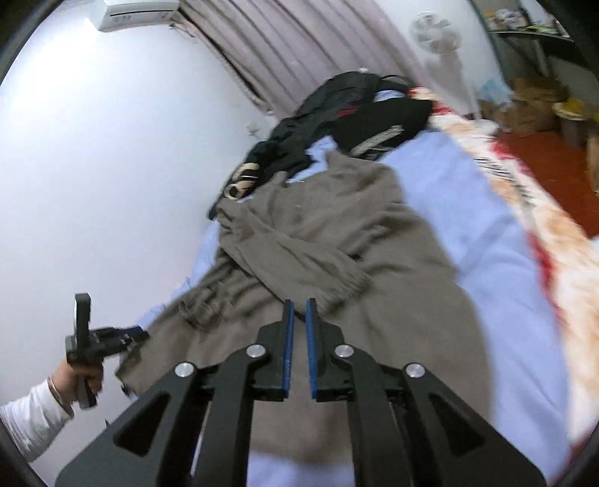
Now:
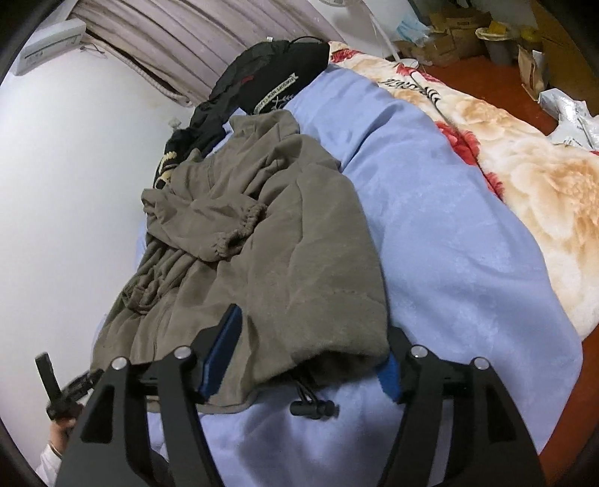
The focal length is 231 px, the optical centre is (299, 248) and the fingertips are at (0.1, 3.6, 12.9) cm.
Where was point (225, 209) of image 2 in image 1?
[328, 265]
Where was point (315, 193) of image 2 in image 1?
[434, 294]
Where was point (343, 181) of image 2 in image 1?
[466, 298]
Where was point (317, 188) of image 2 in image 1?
[437, 290]
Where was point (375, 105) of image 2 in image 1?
[486, 205]
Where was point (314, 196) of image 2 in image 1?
[433, 298]
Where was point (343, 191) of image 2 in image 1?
[465, 308]
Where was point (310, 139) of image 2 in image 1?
[425, 222]
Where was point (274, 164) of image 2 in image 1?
[379, 231]
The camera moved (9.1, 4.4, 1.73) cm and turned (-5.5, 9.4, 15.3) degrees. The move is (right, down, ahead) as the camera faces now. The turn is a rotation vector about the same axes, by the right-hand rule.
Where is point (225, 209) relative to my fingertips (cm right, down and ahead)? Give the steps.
In image 1: (328, 265)
Lens distortion: small
Corrected for the turn = (328, 265) rotated by (5.5, -9.4, -15.3) degrees = (291, 240)
Disparity in x = 291 − 225 = 66 px
Pixels from centre = 291 − 299 = -8 px
Depth = (focal length × move right − pixels from centre × move ahead) ÷ disparity = (231 × 9.1 − (-8) × 1.73) ÷ 66 = (2102.1 − (-13.84)) ÷ 66 = 2115.94 ÷ 66 = 32.1 cm
Right of the camera ≈ -10.8 cm
Down from the camera ≈ -5.6 cm
Offset = (right, down, depth) − fingertips = (-10.8, -5.6, 32.1) − (0.1, 3.6, 12.9) = (-10.9, -9.2, 19.2) cm
Between the fingers? no
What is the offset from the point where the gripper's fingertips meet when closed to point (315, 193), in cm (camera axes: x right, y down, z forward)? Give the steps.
In image 1: (434, 294)
Lens distortion: too large to triangulate
Estimated depth ≈ 17.1 cm
Right of the camera ≈ 1.1 cm
Down from the camera ≈ -4.2 cm
Offset = (right, down, depth) − fingertips = (1.1, -4.2, 17.1) − (0.1, 3.6, 12.9) = (1.0, -7.8, 4.2) cm
Between the fingers? no
